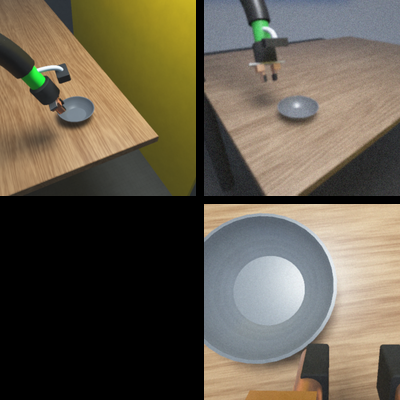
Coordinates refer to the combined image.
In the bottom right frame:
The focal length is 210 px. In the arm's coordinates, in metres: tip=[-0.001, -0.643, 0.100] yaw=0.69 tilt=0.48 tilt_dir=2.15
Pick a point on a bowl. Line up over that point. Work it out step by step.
Bowl: pixel (259, 288)
Spot straight below the gripper: (336, 344)
Gap right in the image: about -0.081 m
Gap up in the image: about 0.056 m
Image right, in the arm's axes = (cos(yaw), sin(yaw)) = (cos(0.69), sin(0.69)) = (0.771, 0.637)
Image up, in the arm's axes = (-sin(yaw), cos(yaw)) = (-0.637, 0.771)
Move = gap right * image right + gap up * image up = -0.081 * (0.771, 0.637) + 0.056 * (-0.637, 0.771) = (-0.098, -0.008) m
Target = tip + move = (-0.001, -0.643) + (-0.098, -0.008) = (-0.099, -0.651) m
Distance to move = sqrt((-0.098)^2 + (-0.008)^2) = 0.098 m
Lined up before moving (within 0.02 m)? 0.098 >= 0.02, so no
